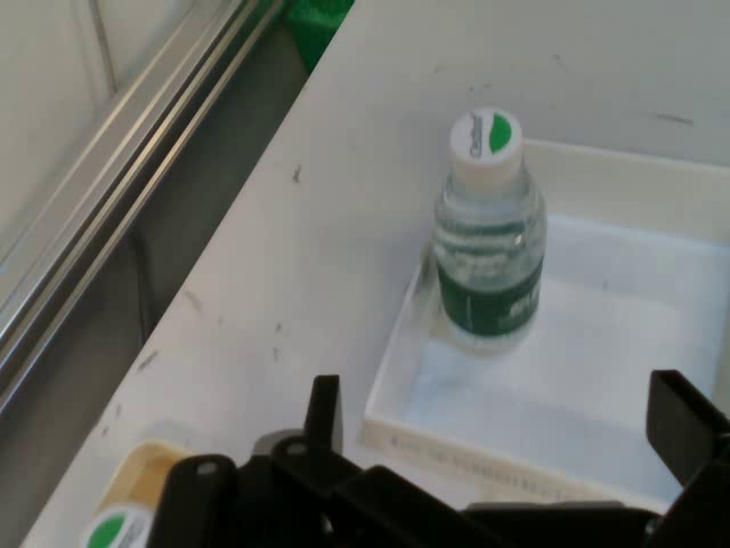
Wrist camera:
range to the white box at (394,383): 40.9 centimeters
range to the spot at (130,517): 25.7 centimeters
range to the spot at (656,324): 44.4 centimeters
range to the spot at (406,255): 51.1 centimeters
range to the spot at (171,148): 67.9 centimeters
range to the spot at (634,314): 45.0 centimeters
